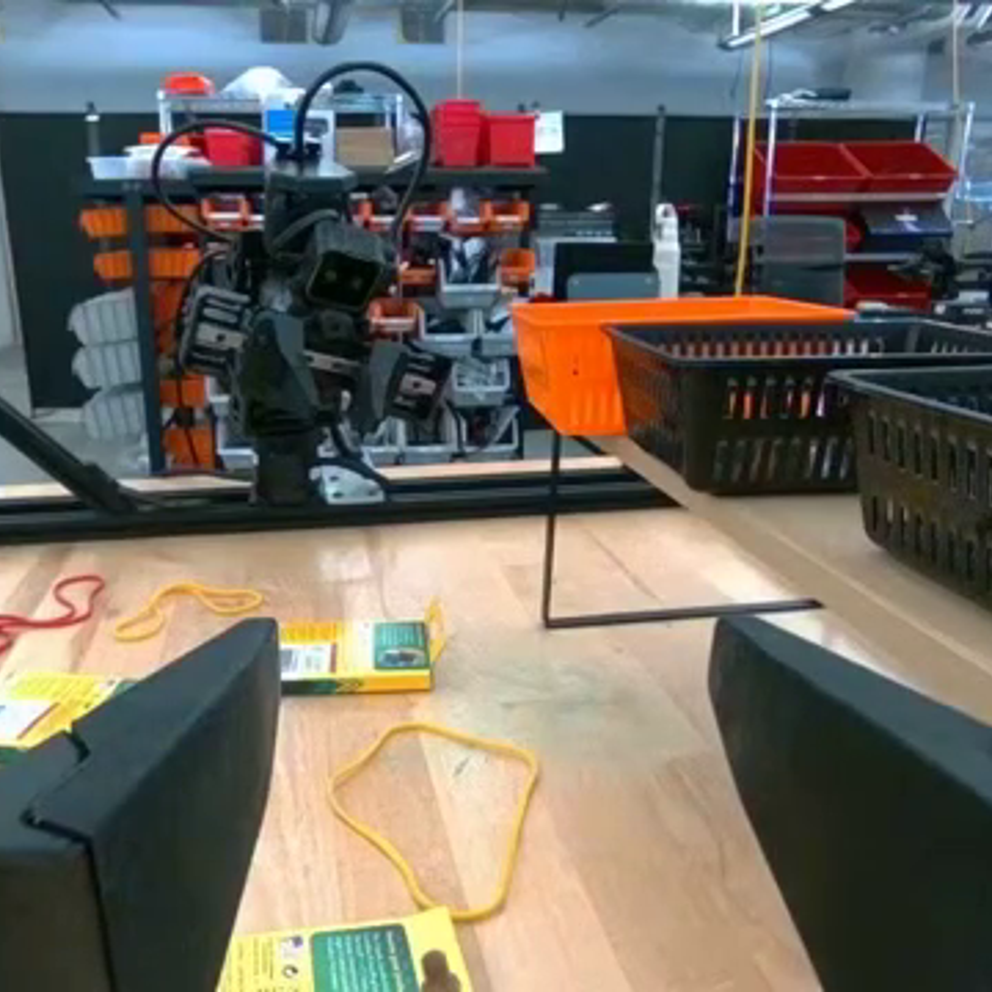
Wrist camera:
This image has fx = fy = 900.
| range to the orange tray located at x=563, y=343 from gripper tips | 0.35 meters. |
